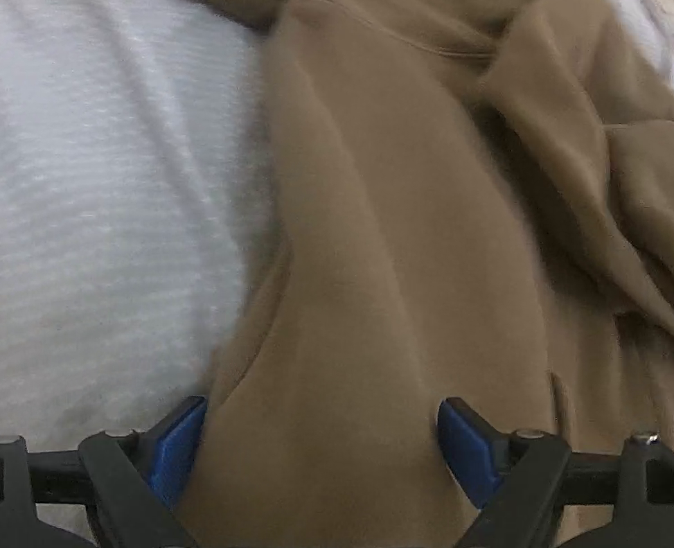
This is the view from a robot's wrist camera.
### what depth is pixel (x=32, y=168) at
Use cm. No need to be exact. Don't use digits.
eighteen centimetres

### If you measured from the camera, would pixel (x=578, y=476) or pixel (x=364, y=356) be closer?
pixel (x=578, y=476)

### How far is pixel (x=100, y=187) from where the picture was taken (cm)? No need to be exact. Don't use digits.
nineteen centimetres

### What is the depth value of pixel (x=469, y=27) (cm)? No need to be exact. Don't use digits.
thirty-two centimetres

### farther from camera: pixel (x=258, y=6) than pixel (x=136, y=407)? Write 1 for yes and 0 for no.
1

